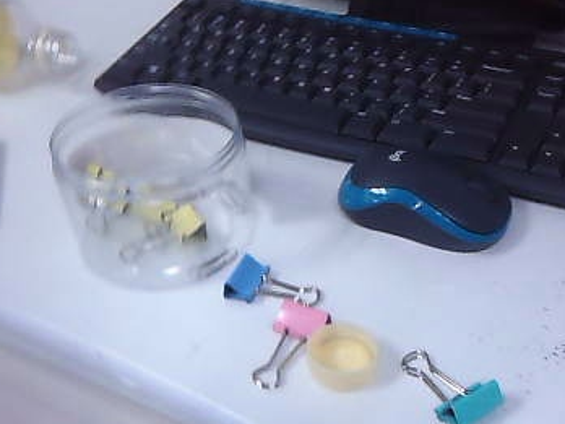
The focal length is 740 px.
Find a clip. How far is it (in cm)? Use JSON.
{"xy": [479, 398], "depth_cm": 31.4}
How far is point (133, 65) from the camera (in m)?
0.537
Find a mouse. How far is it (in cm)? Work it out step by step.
Location: (429, 199)
Opposite edges: (347, 174), (509, 220)
Apparent size = sqrt((509 - 347)^2 + (220 - 174)^2) = 168 px
Real size: about 9.3 cm
Distance from the camera = focal length * real size / apparent size = 740 * 9.3 / 168 = 41.0 cm
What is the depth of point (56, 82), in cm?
56.3
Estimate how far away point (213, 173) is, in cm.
36.2
